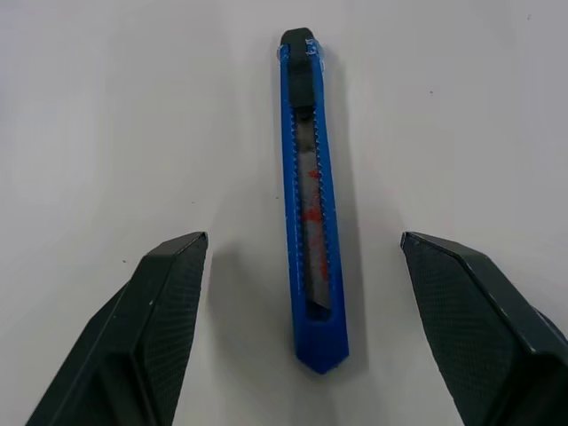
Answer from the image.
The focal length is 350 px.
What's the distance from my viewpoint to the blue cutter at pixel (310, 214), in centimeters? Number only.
10.9

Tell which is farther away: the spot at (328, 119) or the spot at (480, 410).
spot at (328, 119)

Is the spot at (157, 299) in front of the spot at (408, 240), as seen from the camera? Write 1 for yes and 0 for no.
1

